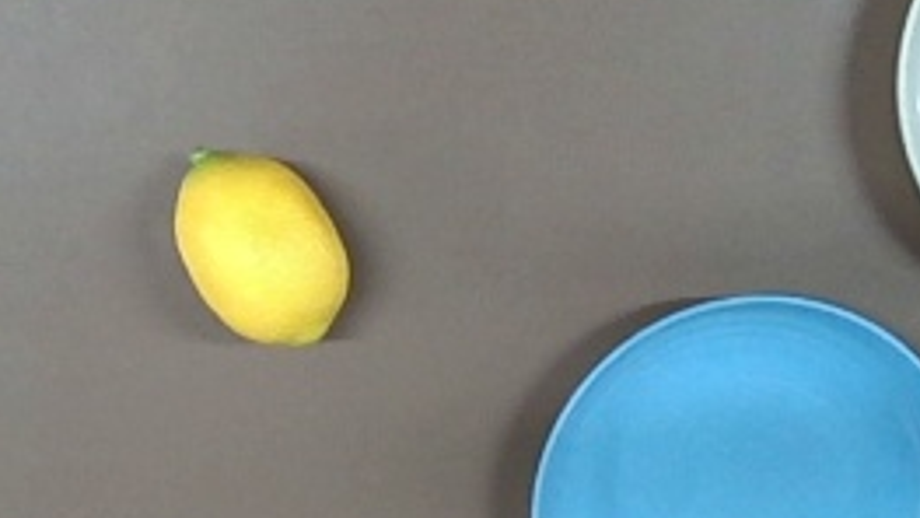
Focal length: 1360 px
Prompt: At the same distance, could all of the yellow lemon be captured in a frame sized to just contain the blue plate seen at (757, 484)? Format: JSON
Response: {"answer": "yes"}

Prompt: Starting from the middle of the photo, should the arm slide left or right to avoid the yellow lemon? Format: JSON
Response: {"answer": "right"}

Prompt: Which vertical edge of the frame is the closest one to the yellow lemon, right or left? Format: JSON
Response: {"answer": "left"}

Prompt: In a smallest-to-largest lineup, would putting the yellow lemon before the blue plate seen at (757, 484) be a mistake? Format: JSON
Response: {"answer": "no"}

